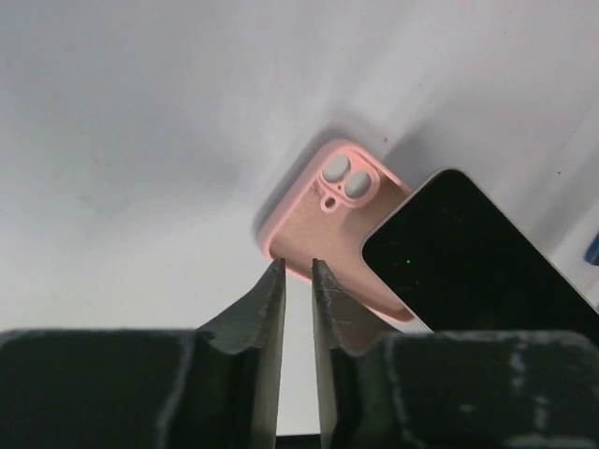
The surface at (545, 101) sits 22.6 centimeters from the camera.
In this image, the depth of the surface at (476, 62) is roughly 19.1 centimeters.
Seen from the camera, the surface at (279, 66) lies at a depth of 15.3 centimeters.
